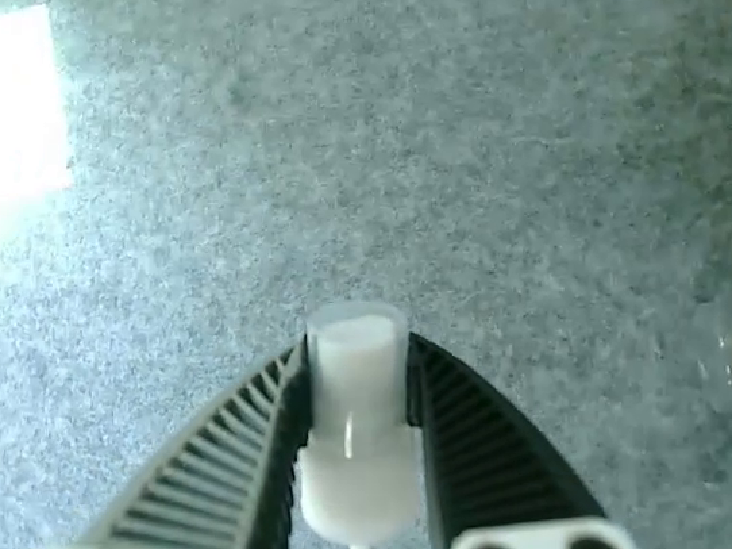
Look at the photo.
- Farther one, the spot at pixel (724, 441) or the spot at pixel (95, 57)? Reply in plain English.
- In this photo, of the spot at pixel (724, 441) and the spot at pixel (95, 57), the more distant one is the spot at pixel (95, 57).
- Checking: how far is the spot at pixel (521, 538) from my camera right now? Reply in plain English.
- In camera coordinates, the spot at pixel (521, 538) has a depth of 7.6 centimetres.
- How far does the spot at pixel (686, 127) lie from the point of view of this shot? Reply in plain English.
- The spot at pixel (686, 127) sits 27.5 centimetres from the camera.
